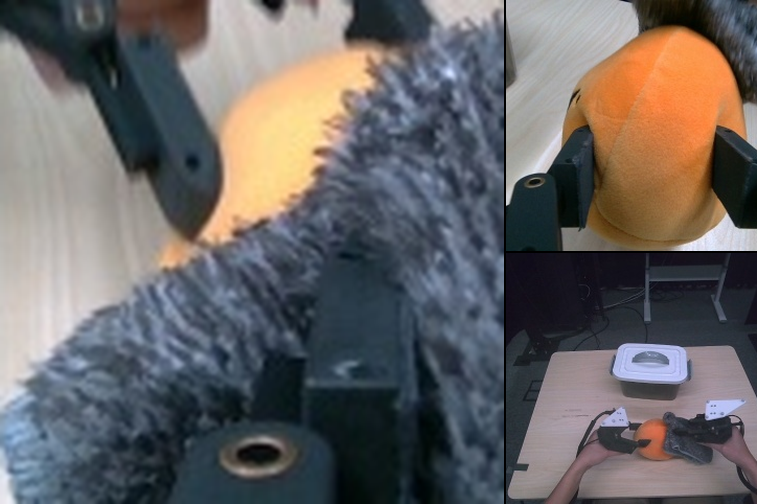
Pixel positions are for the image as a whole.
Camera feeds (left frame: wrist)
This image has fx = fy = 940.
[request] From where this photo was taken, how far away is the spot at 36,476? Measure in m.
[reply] roughly 0.088 m
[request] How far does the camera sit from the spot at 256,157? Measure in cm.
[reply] roughly 20.8 cm
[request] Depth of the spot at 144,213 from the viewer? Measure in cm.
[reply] roughly 34.4 cm
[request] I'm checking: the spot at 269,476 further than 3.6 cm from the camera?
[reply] yes
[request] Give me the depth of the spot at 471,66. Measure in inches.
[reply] roughly 3.3 in
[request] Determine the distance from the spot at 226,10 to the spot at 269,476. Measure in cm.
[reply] roughly 40.1 cm
